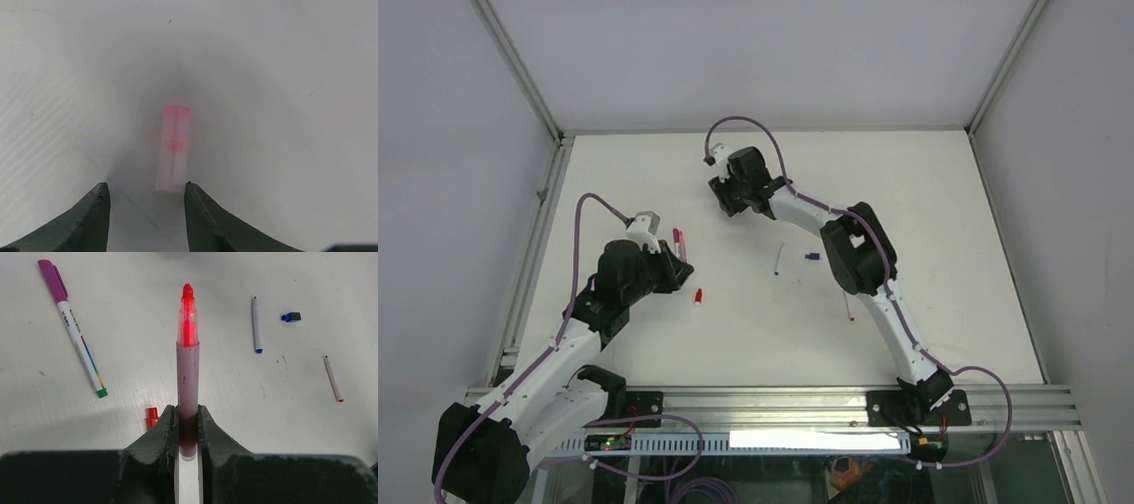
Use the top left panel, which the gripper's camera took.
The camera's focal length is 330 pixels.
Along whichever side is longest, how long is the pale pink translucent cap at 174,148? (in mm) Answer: 41 mm
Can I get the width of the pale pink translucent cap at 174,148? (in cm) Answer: 1.2 cm
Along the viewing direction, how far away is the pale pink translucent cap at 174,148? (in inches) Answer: 6.1 in
